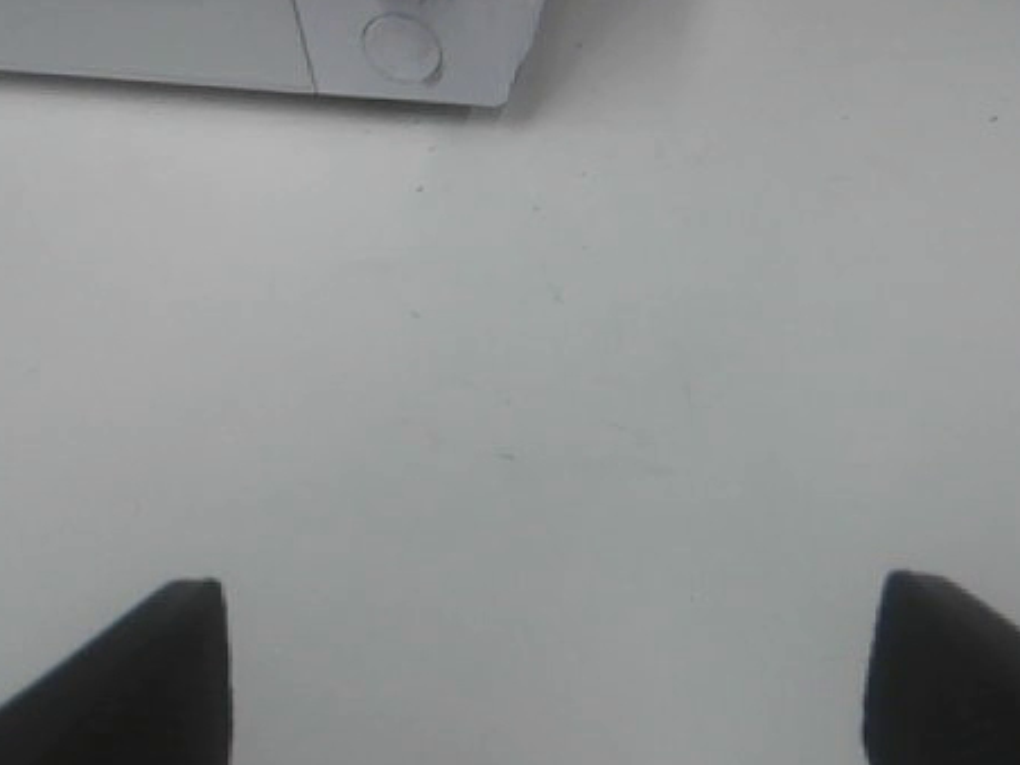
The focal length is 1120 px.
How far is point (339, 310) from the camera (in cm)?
46.2
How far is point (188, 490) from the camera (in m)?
0.41
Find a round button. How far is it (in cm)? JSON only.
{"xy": [400, 46], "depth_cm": 49.7}
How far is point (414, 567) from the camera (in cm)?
38.5
